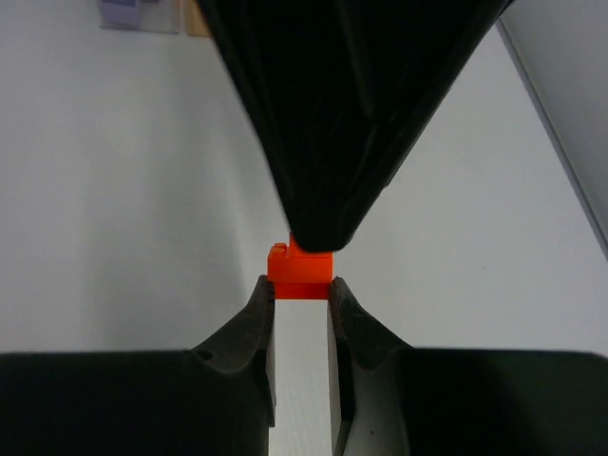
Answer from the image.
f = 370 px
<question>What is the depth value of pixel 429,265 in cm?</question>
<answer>36.4 centimeters</answer>
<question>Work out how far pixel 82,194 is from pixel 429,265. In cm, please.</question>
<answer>31.3 centimeters</answer>
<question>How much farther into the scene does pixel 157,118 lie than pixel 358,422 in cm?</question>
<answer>26.8 centimeters</answer>
